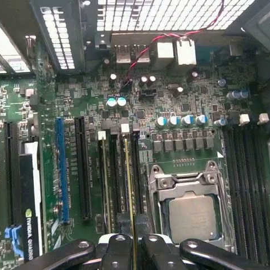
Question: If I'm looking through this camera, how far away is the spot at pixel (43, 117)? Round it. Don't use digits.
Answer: fourteen centimetres

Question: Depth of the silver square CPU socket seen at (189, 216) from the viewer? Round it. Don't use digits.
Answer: twenty-one centimetres

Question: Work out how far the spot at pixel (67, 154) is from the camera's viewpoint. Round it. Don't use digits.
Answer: twenty centimetres

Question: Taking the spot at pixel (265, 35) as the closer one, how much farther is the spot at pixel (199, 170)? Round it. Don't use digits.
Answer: four centimetres

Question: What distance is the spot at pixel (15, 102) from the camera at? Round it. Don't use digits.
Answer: twenty centimetres

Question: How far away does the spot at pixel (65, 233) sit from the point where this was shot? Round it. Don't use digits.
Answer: nineteen centimetres

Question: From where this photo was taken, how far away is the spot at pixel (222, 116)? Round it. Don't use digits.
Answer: twenty-three centimetres

